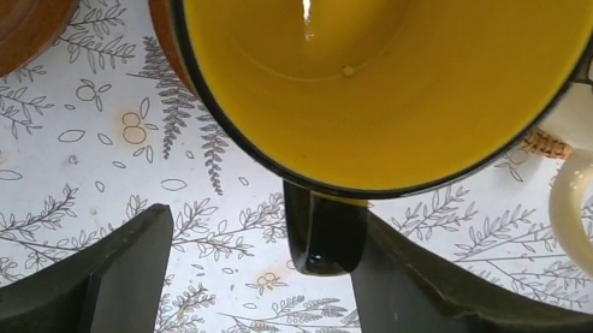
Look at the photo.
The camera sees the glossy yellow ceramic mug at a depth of 13.8 cm.
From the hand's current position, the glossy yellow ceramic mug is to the right.
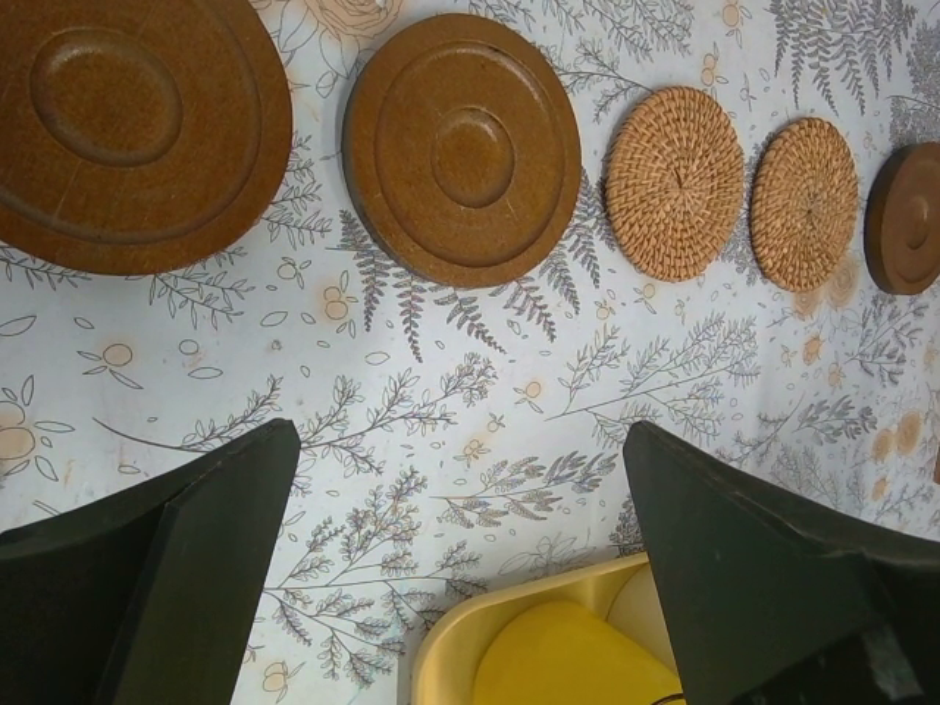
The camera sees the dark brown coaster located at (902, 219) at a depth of 40.1 cm.
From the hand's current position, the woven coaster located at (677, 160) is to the right.
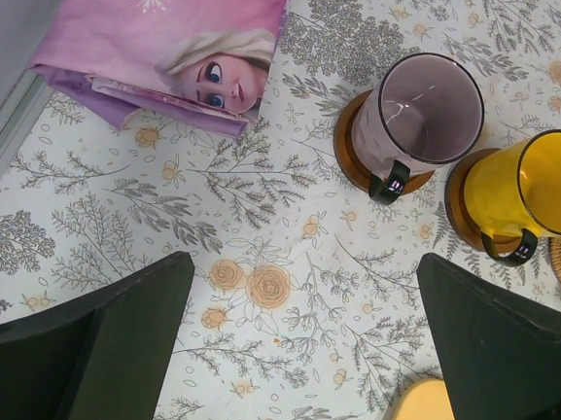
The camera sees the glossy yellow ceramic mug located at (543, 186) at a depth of 37.2 cm.
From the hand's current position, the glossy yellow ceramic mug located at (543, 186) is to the right.
